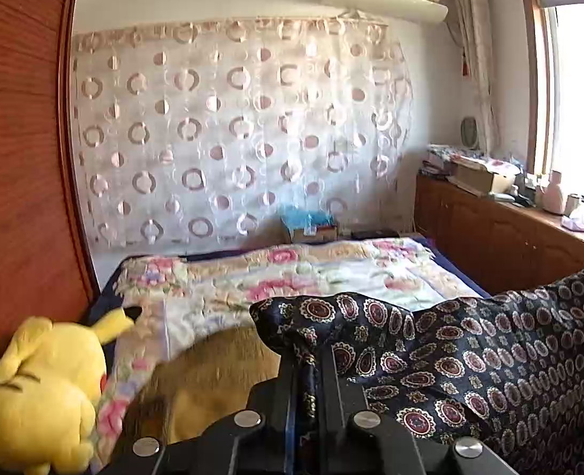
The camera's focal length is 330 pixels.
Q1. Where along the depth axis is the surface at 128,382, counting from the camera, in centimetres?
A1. 64.9 cm

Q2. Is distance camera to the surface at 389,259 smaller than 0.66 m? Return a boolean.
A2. false

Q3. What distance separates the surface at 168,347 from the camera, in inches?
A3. 31.8 in

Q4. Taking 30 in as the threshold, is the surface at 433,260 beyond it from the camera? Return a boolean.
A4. true

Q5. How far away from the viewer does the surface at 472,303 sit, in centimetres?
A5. 18.5 cm

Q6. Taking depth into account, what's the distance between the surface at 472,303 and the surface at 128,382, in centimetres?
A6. 74.4 cm

